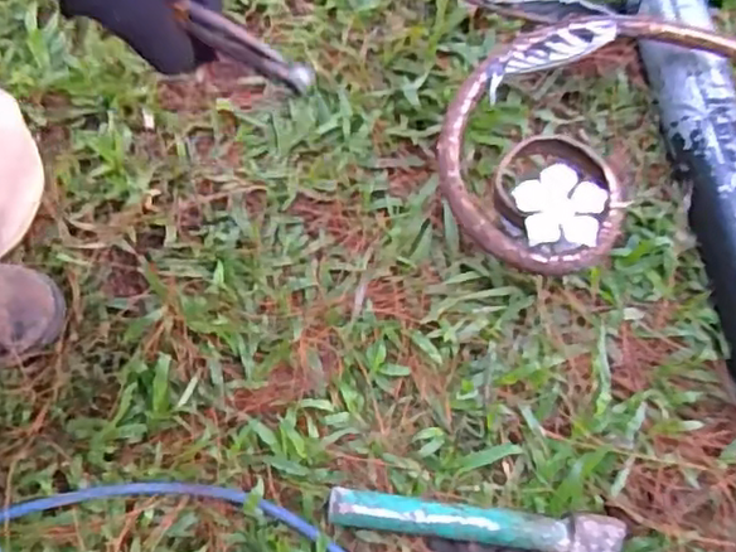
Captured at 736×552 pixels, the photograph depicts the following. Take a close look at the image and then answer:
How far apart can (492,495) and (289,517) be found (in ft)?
0.598

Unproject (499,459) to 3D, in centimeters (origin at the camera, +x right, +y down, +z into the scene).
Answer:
(12.0, 16.7, 71.6)

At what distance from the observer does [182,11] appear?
558 millimetres

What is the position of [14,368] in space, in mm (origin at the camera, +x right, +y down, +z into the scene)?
(-320, 88, 770)

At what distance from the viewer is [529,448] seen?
71.4 cm

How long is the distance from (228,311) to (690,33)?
51.2 cm

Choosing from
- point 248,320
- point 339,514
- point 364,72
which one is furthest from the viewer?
point 364,72

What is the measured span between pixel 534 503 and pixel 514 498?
0.019 meters

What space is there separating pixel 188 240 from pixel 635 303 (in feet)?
1.435

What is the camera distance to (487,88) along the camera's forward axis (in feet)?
2.549

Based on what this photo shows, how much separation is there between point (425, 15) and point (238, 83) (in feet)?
0.696

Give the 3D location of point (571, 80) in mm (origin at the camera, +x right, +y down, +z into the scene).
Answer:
(215, -203, 860)

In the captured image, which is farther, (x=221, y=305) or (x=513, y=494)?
(x=221, y=305)

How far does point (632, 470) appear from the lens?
69.6 centimetres

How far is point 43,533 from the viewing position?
0.720 m

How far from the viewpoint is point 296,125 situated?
0.857 m

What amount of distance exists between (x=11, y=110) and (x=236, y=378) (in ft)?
1.171

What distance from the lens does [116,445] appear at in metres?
0.748

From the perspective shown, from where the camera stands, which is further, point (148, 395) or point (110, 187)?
point (110, 187)

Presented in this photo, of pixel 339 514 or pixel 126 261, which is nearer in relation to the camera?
pixel 339 514

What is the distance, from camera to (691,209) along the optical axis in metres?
0.768

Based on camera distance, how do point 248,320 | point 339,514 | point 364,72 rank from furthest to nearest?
point 364,72 → point 248,320 → point 339,514

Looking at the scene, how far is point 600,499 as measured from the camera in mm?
704
